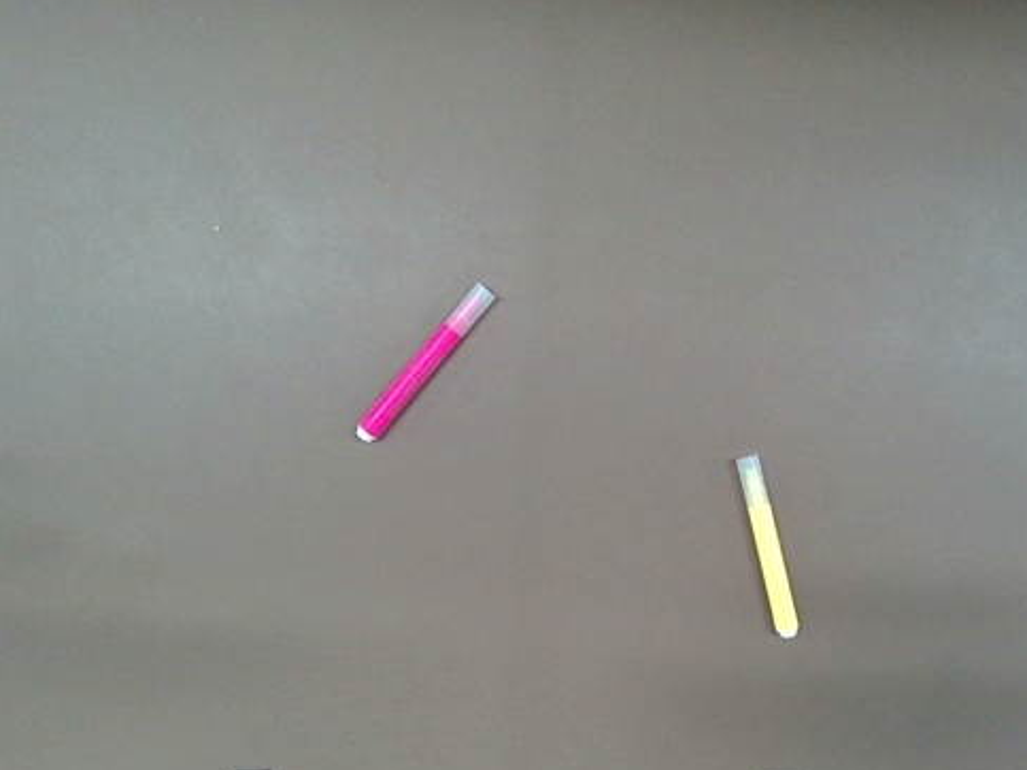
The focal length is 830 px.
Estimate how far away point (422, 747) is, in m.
0.605
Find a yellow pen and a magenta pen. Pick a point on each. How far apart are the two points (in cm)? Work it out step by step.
Yellow pen: pixel (764, 547), depth ≈ 57.9 cm
Magenta pen: pixel (424, 364), depth ≈ 56.0 cm
Offset across the image ≈ 26.7 cm
Depth offset = 57.9 - 56.0 = 1.9 cm
Straight-line distance = sqrt(offset across the image^2 + depth offset^2) = sqrt(26.7^2 + 1.9^2) = 26.8 cm
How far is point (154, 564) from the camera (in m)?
0.588
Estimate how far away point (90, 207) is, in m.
0.556
